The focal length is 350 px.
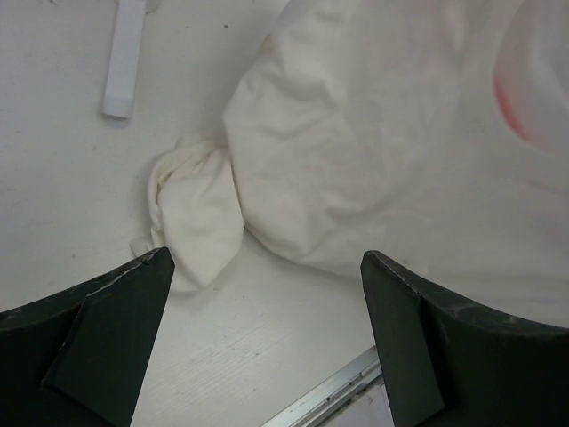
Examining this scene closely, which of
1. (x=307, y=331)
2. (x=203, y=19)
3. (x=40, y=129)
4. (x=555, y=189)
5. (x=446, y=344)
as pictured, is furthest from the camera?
(x=203, y=19)

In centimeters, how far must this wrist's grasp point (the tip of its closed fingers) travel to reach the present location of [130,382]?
6.7

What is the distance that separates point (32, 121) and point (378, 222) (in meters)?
0.38

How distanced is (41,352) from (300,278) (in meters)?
0.38

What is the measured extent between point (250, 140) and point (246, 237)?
118mm

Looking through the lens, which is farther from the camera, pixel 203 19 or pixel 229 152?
pixel 203 19

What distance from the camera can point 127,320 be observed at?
0.11 meters

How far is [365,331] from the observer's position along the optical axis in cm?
46.0

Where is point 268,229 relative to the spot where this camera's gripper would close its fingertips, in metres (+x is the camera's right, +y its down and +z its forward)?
(-0.006, -0.002, 0.247)

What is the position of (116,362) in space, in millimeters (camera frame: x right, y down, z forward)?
(-48, 43, 102)

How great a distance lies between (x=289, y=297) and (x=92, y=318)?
1.154ft

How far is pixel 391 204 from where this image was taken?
1.217ft

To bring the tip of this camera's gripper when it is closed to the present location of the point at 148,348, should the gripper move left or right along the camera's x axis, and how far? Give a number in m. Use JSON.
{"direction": "left", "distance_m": 0.042}

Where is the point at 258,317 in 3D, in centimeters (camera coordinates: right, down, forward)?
(-2.3, 11.6, 40.6)

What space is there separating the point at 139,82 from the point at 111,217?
0.17 metres

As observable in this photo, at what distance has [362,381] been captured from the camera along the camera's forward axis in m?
0.44

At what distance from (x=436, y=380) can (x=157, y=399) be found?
13.39 inches

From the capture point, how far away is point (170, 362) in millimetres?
356

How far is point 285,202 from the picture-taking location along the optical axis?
392mm

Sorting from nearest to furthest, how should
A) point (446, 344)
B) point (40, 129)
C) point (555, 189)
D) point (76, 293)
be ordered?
point (446, 344) < point (76, 293) < point (555, 189) < point (40, 129)

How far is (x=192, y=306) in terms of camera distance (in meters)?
0.38

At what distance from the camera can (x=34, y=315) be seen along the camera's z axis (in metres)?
0.08

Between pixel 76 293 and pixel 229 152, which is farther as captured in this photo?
pixel 229 152

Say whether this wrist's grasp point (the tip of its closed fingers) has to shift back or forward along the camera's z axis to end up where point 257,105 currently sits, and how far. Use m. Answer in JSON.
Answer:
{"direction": "forward", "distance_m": 0.209}

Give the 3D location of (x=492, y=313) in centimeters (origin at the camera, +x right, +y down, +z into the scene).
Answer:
(5.0, 2.3, 8.1)

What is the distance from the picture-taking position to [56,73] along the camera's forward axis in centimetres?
37.8

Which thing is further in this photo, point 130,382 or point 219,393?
point 219,393
